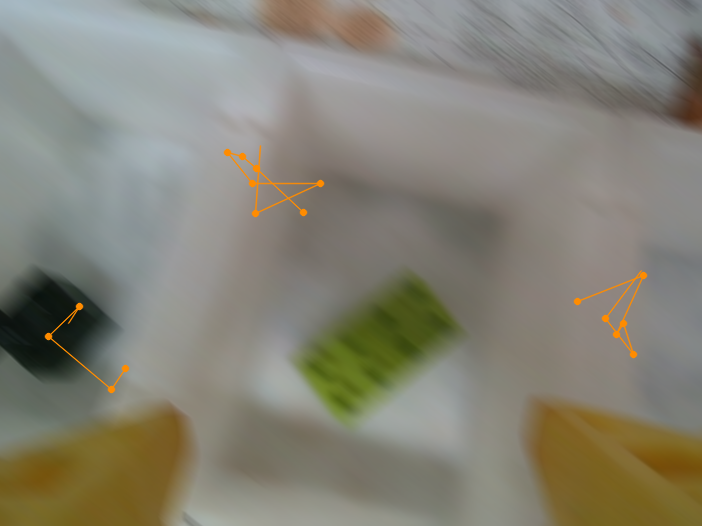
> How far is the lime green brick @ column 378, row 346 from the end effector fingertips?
Approximately 0.083 metres.
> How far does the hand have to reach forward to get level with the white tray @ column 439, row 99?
Approximately 0.095 metres.
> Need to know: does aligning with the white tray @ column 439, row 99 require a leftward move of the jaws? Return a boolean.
False
